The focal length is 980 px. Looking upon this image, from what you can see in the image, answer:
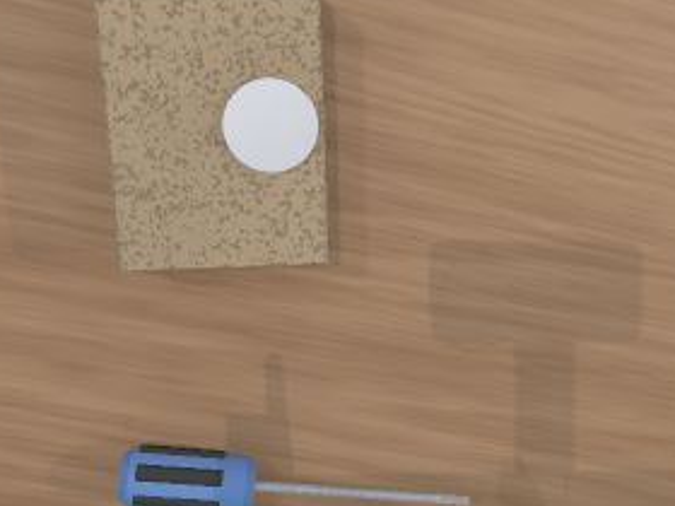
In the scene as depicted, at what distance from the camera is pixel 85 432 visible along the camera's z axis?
1.025ft

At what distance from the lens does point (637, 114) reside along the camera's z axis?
29.6cm

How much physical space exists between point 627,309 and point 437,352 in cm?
6.5

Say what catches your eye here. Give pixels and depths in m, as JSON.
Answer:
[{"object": "coin", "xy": [271, 124], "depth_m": 0.264}, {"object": "screwdriver", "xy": [220, 483], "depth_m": 0.299}, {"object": "box", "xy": [182, 136], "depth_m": 0.265}]

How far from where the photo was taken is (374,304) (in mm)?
307

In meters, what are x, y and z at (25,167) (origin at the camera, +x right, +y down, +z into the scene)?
(-0.088, -0.024, 0.289)

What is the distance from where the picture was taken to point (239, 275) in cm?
30.2

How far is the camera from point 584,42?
289 millimetres

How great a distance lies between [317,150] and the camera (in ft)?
0.88

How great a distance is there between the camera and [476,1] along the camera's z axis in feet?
0.93

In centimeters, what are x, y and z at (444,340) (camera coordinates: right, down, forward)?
(3.5, 2.8, 31.2)

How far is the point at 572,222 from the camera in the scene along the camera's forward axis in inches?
11.99
